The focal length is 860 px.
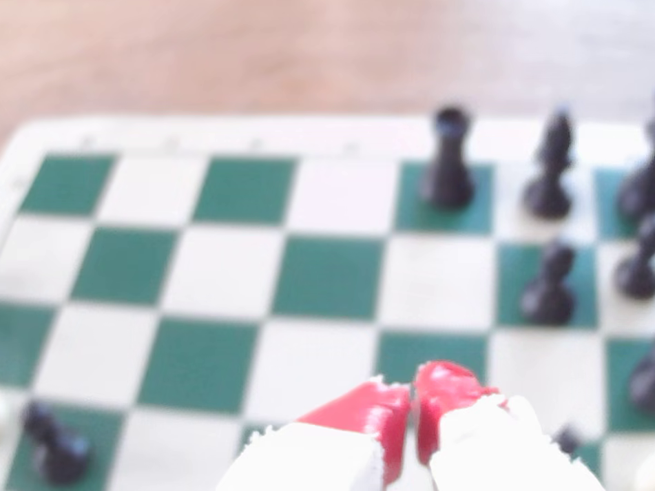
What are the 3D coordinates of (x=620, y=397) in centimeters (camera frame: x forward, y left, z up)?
(24.9, -9.1, -4.8)

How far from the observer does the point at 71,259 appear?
300mm

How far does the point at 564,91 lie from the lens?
34.2cm

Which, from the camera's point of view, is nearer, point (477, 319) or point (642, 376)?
point (642, 376)

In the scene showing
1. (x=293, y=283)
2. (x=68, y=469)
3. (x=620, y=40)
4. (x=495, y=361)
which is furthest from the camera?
(x=620, y=40)

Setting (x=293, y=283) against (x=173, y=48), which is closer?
(x=293, y=283)

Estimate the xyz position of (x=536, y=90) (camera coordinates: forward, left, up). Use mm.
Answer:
(343, -87, 65)

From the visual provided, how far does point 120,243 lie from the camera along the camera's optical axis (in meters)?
0.304

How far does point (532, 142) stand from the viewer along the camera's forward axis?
12.67 inches

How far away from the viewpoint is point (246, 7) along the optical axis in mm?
397

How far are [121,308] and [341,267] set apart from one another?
0.252 feet

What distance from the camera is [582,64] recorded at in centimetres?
35.4

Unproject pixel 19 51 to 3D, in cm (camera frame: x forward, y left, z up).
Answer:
(39.1, 15.4, 9.6)

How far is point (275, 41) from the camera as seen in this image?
1.237 feet

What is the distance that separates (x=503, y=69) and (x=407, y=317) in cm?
13.5

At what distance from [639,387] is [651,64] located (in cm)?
17.2

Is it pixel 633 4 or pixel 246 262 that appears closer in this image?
pixel 246 262

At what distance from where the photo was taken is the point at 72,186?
32.5 centimetres

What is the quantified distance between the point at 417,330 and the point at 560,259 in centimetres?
5.2

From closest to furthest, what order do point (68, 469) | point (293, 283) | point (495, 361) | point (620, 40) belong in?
point (68, 469), point (495, 361), point (293, 283), point (620, 40)

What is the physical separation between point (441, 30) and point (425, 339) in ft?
0.545

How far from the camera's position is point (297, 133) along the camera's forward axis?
33.3 cm

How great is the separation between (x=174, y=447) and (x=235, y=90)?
6.57 inches
